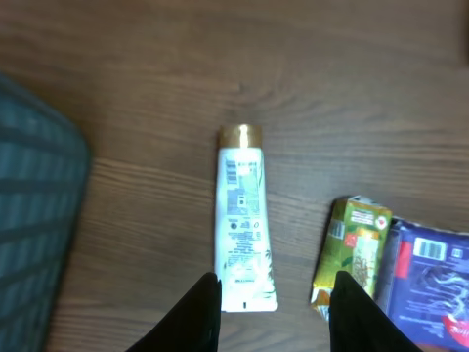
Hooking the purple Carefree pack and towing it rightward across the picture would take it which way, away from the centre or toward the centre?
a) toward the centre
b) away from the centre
b

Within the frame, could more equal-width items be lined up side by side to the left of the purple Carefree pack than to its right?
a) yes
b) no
a

